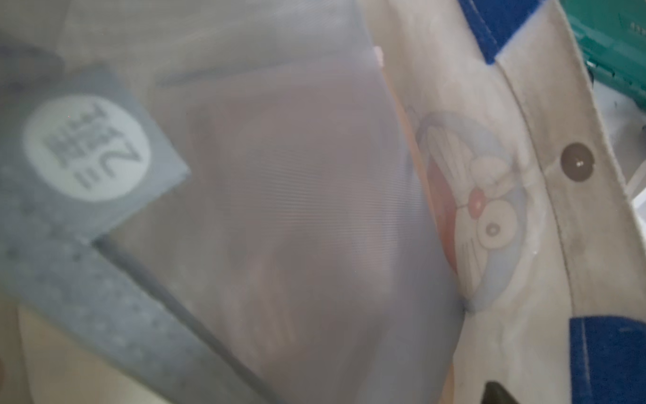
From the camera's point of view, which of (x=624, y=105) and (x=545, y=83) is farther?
(x=624, y=105)

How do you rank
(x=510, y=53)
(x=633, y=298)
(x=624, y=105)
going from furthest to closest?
(x=624, y=105), (x=510, y=53), (x=633, y=298)

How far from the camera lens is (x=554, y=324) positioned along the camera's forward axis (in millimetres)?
117

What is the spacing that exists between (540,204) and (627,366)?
60mm

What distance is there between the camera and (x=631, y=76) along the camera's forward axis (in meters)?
0.327

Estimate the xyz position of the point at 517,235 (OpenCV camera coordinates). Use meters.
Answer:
(0.087, 0.014, 0.131)

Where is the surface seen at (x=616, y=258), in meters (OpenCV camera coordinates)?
(0.105, 0.019, 0.099)

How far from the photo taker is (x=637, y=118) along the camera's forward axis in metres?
0.354

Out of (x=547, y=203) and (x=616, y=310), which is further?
(x=547, y=203)

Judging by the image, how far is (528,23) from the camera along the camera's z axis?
0.107 m

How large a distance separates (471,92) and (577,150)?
4.9 centimetres

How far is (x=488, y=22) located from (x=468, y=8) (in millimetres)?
11

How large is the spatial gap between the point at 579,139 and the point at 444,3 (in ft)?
0.254

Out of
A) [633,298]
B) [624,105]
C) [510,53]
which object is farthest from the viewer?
[624,105]

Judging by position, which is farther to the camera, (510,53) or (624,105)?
(624,105)

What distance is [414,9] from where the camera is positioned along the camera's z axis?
150 millimetres

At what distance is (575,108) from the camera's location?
0.106 m

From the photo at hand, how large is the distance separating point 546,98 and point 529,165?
2.5cm

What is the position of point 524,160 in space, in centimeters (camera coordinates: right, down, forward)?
(8.5, -1.6, 12.4)

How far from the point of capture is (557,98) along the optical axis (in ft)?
0.359

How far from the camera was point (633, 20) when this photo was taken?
1.047ft

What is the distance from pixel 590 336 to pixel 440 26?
13.5 centimetres

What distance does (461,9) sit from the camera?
5.07 inches
